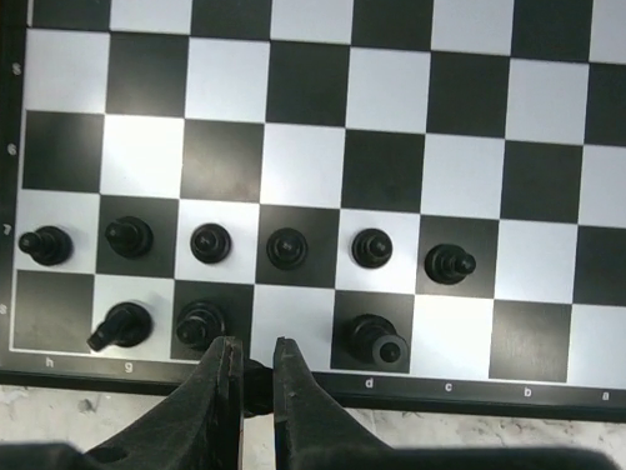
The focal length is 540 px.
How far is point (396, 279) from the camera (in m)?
0.213
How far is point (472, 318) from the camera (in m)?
0.214
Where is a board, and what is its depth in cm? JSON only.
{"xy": [440, 110], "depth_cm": 21.2}
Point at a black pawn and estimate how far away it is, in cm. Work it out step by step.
Pixel: (45, 241)
Edge pixels: (33, 231), (64, 262)
Apparent size = sqrt((64 - 33)^2 + (262 - 231)^2) = 44 px
Physical size: about 1.6 cm
Distance = focal length * physical size / apparent size = 540 * 1.6 / 44 = 19.6 cm
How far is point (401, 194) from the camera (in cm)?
21.3
